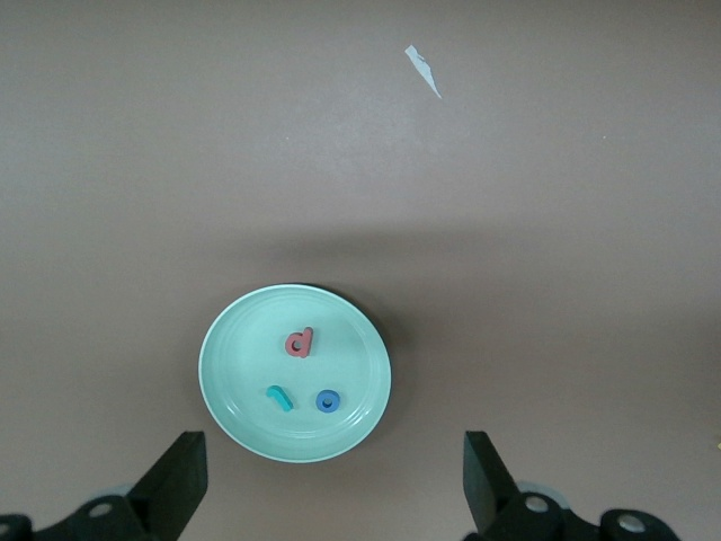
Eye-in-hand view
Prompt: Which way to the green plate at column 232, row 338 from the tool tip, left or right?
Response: The green plate at column 232, row 338? left.

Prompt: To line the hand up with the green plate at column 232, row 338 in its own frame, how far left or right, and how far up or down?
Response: The gripper should go 129 mm left and 31 mm down.

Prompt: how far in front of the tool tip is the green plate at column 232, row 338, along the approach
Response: 295 mm ahead.

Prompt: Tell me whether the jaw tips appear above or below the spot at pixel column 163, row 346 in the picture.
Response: In the picture, the jaw tips are below the spot at pixel column 163, row 346.

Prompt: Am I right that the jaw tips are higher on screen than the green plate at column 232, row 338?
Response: No.

